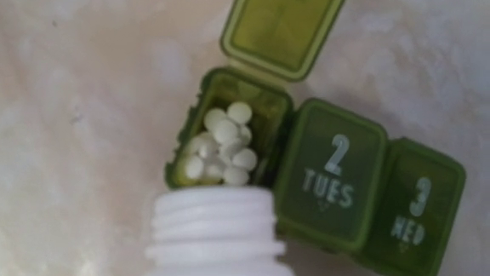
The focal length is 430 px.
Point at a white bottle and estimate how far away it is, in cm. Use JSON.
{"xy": [214, 251], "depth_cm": 7.8}
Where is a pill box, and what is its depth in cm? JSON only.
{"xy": [424, 181], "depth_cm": 12.2}
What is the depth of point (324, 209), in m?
0.11
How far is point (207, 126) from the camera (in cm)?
12.9
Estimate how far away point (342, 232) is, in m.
0.11
